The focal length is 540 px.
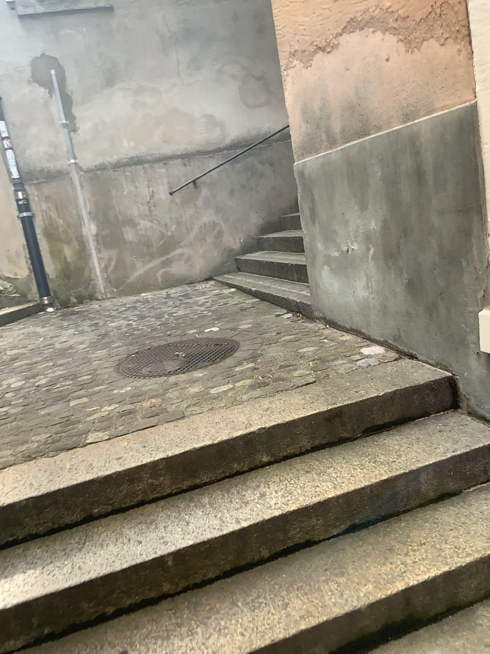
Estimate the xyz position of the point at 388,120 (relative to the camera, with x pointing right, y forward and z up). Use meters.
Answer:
(0.61, 2.30, 0.84)

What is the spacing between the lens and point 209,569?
1713mm

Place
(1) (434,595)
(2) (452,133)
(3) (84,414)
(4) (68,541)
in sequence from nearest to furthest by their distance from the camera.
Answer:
(1) (434,595)
(4) (68,541)
(2) (452,133)
(3) (84,414)

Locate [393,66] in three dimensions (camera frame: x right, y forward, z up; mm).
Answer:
(600, 2188, 1018)

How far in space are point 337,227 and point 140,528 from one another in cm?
184

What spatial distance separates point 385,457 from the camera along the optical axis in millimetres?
1988

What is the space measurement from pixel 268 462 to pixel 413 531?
0.56 meters

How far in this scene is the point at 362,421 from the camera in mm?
2164

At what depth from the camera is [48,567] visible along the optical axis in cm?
165

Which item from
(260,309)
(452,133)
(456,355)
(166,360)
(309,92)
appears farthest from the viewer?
(260,309)

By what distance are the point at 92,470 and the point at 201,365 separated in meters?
1.07

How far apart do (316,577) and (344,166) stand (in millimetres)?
1906

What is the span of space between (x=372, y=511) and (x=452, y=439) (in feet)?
1.41

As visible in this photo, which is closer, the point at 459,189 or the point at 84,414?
the point at 459,189

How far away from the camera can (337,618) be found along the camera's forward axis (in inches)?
59.9

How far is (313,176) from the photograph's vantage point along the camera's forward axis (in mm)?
3025

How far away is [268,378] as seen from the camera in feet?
8.33

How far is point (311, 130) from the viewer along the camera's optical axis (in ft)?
9.58

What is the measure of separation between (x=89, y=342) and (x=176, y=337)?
0.72 meters

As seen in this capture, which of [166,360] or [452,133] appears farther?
[166,360]

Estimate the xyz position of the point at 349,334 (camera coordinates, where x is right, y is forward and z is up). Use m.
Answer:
(0.59, 3.04, -0.08)

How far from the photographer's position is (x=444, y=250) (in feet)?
6.99

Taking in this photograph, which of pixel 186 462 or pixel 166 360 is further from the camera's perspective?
pixel 166 360
